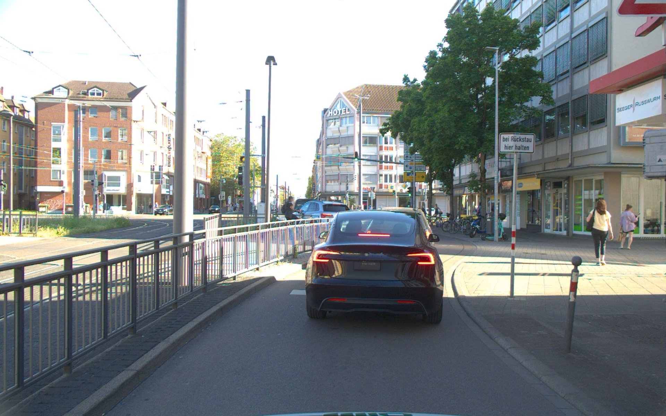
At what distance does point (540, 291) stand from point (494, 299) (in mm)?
1314

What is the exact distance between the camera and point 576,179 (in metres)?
29.2

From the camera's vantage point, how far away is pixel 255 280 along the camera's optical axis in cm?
1035

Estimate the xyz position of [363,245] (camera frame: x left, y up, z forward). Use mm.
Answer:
(-299, -475, 6861)

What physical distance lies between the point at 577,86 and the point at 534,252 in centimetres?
1363

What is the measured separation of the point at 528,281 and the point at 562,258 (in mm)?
6155

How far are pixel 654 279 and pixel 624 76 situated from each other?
205 inches

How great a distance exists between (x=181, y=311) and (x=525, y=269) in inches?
360

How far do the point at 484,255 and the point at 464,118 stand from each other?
507 inches

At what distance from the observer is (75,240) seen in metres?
21.1

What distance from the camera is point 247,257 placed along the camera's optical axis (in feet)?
35.8

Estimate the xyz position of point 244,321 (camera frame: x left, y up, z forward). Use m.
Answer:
(1.24, -1.47, 7.37)

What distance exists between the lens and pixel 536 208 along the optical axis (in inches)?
1436

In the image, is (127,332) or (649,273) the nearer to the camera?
(127,332)

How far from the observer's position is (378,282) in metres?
6.79

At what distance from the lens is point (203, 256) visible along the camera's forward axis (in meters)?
8.63

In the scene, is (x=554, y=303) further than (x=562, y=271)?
No

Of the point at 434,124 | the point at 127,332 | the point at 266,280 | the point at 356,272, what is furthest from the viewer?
the point at 434,124

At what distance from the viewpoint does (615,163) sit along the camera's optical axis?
23683 millimetres

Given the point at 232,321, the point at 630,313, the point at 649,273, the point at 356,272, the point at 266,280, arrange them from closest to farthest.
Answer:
1. the point at 356,272
2. the point at 232,321
3. the point at 630,313
4. the point at 266,280
5. the point at 649,273

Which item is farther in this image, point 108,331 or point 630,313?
point 630,313

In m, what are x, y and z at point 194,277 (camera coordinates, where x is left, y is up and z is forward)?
(2.10, -1.01, 8.17)

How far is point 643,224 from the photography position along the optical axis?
25739 millimetres
